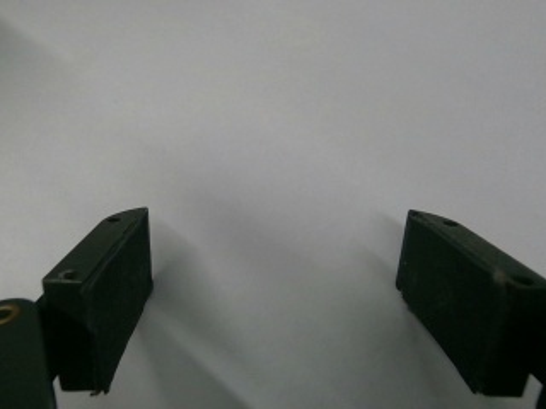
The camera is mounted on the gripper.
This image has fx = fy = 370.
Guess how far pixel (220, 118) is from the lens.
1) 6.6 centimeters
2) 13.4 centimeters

2

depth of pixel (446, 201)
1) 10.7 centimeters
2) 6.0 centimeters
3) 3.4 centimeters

1

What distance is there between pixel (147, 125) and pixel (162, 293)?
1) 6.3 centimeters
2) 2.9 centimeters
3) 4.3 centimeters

1

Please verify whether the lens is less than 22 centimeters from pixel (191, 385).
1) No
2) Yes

2

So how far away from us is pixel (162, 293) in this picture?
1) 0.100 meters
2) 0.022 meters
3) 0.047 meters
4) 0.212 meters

1

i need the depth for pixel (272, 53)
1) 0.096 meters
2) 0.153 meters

2

